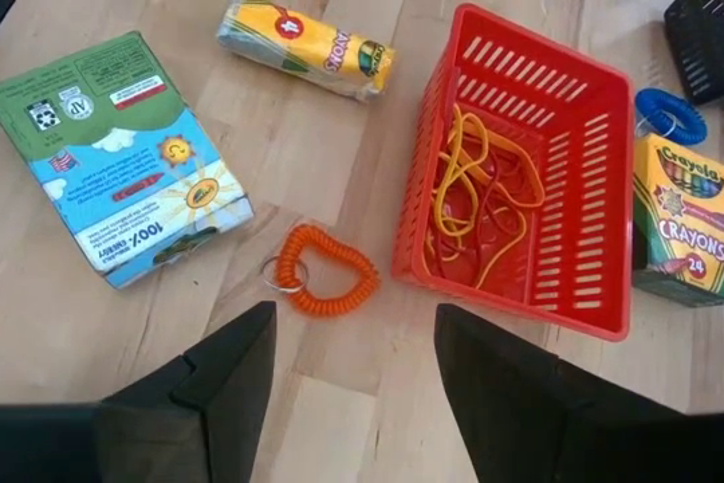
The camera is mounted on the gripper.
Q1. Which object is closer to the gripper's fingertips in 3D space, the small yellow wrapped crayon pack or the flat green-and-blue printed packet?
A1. flat green-and-blue printed packet

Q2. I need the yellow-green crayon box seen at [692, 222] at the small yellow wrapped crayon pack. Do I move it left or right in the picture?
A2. left

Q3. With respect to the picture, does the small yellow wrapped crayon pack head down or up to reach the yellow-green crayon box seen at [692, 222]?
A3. down

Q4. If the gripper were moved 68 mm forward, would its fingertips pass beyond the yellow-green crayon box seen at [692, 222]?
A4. no

